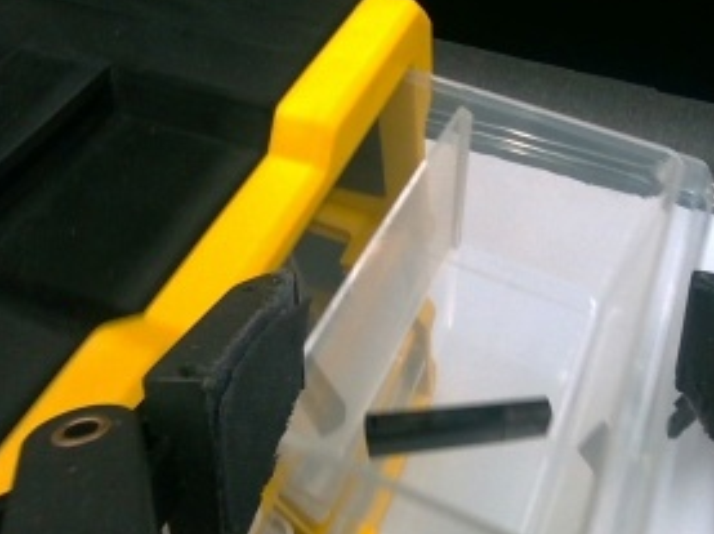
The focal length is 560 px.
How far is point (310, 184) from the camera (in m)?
0.143
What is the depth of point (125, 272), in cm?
12.3
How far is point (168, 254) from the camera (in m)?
0.126
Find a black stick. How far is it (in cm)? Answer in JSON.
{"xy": [457, 426], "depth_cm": 18.9}
